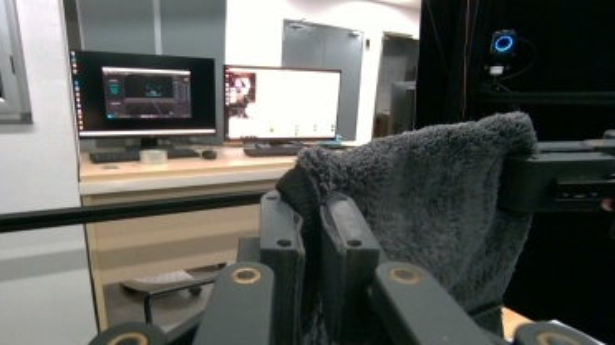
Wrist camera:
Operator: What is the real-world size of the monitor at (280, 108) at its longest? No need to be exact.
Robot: 60 cm
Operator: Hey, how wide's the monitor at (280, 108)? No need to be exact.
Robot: 35 cm
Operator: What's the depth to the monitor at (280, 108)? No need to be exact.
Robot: 182 cm
